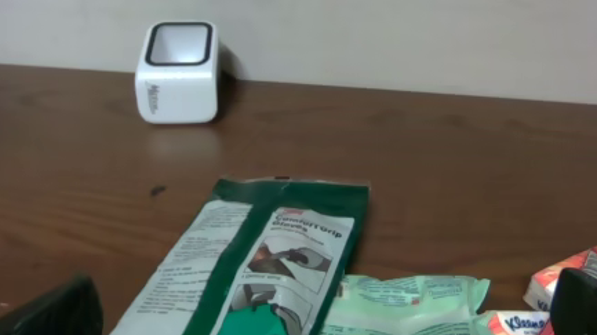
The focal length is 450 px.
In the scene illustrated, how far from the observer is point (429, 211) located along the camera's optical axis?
39.0 centimetres

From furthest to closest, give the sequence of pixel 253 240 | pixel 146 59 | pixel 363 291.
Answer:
pixel 146 59, pixel 253 240, pixel 363 291

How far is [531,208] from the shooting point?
39.2cm

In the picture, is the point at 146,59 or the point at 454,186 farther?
the point at 146,59

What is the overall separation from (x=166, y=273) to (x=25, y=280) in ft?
0.334

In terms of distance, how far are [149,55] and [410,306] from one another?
39.4cm

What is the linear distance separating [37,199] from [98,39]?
0.321 meters

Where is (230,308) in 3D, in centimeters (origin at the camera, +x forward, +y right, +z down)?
(26.7, -3.9, 8.2)

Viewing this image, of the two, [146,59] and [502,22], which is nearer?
[146,59]

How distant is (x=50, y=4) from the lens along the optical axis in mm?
620

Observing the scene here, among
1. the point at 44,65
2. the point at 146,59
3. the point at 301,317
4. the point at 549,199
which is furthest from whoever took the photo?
the point at 44,65

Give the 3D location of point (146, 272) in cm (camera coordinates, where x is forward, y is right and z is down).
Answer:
(33.1, -10.9, 7.5)

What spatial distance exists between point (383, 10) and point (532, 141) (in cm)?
23.9

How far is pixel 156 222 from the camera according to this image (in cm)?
37.6

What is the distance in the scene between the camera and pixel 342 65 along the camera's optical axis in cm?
60.1

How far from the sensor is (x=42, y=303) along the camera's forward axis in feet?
0.274

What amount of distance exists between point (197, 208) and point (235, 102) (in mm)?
213

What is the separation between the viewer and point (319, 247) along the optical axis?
1.010 ft

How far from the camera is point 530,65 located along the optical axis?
0.561 metres

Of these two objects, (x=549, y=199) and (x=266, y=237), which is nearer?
(x=266, y=237)

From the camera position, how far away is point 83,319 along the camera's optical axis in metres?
0.093

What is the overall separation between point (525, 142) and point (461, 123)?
0.075m

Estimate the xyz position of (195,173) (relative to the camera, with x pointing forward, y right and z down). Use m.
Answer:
(0.437, -0.099, 0.005)
